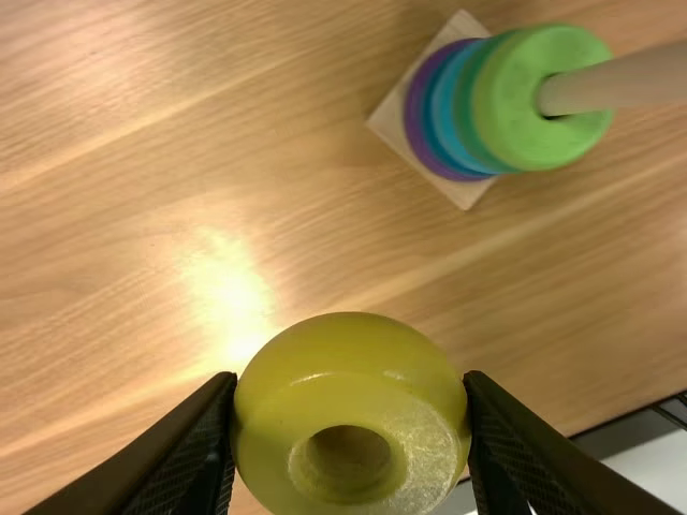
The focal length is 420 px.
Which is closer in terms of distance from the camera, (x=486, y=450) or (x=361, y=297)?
(x=486, y=450)

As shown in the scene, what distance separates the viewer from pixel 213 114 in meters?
0.256

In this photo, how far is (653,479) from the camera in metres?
0.363

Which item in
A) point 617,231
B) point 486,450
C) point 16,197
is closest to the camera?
point 486,450

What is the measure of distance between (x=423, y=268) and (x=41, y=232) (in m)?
0.251

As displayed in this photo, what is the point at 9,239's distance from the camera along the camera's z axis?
264mm

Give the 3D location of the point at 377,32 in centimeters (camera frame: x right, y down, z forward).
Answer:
(1.8, -13.5, 25.2)

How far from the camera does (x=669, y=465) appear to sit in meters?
0.360

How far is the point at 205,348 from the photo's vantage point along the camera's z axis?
296mm

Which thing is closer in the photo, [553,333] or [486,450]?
[486,450]

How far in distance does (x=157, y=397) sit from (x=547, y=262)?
299 mm

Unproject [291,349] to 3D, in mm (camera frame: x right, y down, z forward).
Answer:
(-10, 16, 74)

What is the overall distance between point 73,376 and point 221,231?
151 millimetres

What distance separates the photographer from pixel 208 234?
275 millimetres

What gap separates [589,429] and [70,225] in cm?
42.4

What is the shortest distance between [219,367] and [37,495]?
0.175m

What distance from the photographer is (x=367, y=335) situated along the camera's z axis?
0.074 meters

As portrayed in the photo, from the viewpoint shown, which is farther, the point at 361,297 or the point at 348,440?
the point at 361,297

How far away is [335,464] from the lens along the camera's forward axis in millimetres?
81

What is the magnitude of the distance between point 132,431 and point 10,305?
0.122 metres

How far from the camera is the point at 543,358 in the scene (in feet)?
1.058

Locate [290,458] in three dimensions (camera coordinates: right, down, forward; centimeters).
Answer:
(-1.0, 3.6, 7.4)

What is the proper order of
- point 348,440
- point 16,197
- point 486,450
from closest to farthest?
1. point 486,450
2. point 348,440
3. point 16,197
